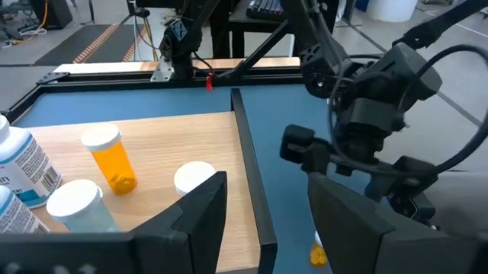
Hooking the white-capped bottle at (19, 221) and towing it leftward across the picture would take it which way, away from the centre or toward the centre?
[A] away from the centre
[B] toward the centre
[A] away from the centre
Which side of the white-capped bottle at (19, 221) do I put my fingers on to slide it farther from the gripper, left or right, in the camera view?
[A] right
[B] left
[A] right
